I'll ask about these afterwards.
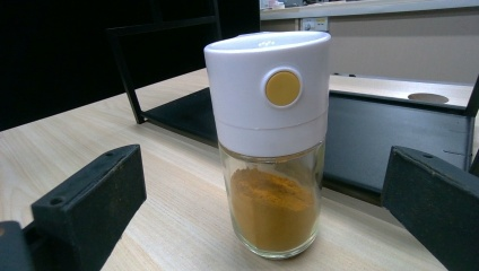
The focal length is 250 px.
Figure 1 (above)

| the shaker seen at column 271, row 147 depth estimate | 10.4 cm |
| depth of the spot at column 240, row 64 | 8.8 cm |
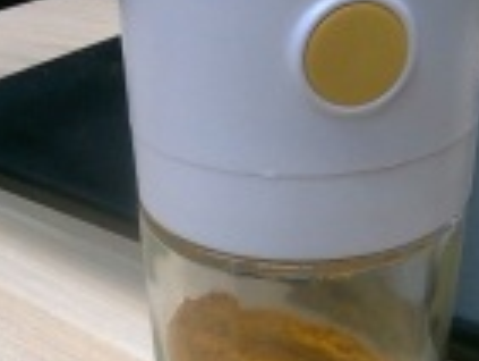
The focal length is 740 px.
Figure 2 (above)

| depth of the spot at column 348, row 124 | 9.9 cm |
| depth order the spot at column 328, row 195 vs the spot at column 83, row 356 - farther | the spot at column 83, row 356 |
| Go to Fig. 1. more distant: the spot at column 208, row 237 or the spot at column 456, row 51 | the spot at column 456, row 51 |
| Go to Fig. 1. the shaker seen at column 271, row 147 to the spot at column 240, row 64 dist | 3.7 cm |
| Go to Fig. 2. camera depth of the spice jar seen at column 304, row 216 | 10.5 cm |
